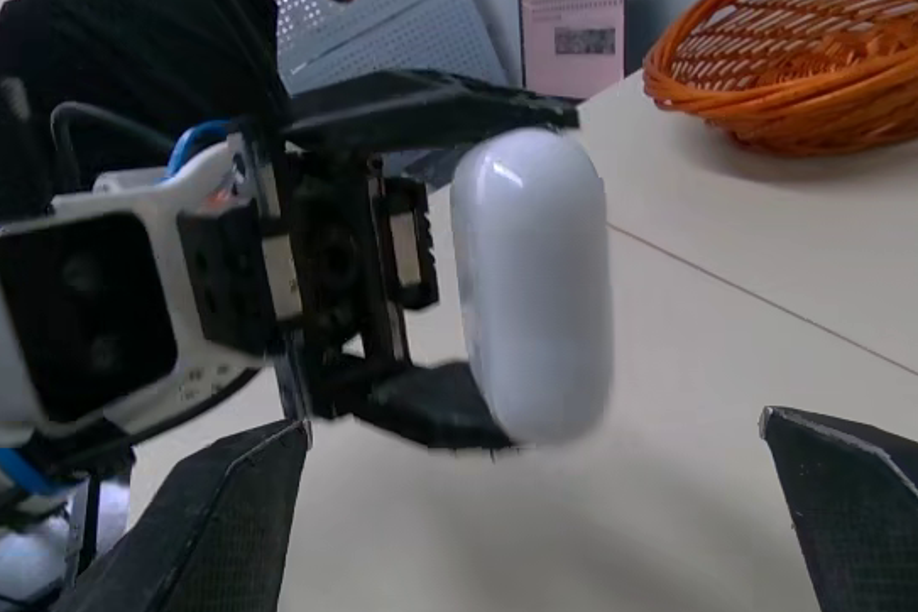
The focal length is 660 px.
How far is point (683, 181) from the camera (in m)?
0.454
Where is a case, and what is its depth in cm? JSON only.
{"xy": [533, 284], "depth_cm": 9.3}
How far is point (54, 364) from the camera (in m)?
0.127
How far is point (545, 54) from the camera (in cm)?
104.2
